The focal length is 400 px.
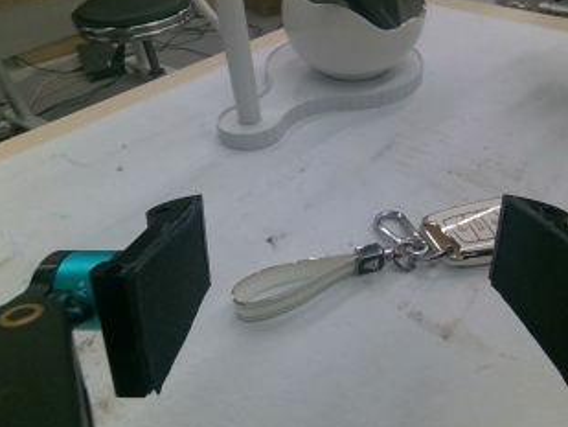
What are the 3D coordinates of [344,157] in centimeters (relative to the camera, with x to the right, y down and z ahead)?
(5.0, -4.6, 32.3)

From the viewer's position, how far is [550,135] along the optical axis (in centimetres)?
32.1

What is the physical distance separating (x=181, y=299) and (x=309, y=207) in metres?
0.201

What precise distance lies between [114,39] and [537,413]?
1.147m

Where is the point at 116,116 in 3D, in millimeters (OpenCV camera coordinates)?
(-163, -94, 403)

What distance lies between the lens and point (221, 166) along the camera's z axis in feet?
1.075

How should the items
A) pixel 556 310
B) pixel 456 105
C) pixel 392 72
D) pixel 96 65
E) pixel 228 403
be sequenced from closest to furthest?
pixel 556 310 → pixel 228 403 → pixel 456 105 → pixel 392 72 → pixel 96 65

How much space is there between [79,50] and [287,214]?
230.4cm

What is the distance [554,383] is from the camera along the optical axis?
0.586 feet

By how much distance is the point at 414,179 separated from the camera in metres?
0.295

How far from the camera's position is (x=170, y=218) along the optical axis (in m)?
0.092

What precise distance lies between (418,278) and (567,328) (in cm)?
15.8

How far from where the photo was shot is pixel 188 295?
9.2cm

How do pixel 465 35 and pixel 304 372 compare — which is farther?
pixel 465 35

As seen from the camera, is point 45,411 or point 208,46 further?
point 208,46

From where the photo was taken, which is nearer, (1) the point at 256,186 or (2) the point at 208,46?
(1) the point at 256,186

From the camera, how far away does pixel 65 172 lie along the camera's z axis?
34.2 cm

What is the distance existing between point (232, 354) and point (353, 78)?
280mm

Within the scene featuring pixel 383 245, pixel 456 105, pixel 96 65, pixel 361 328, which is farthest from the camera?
pixel 96 65

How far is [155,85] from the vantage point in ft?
1.480

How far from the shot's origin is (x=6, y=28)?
4.991 feet

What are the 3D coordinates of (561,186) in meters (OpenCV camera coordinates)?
(0.202, -0.019, 0.274)

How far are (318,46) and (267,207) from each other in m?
0.165
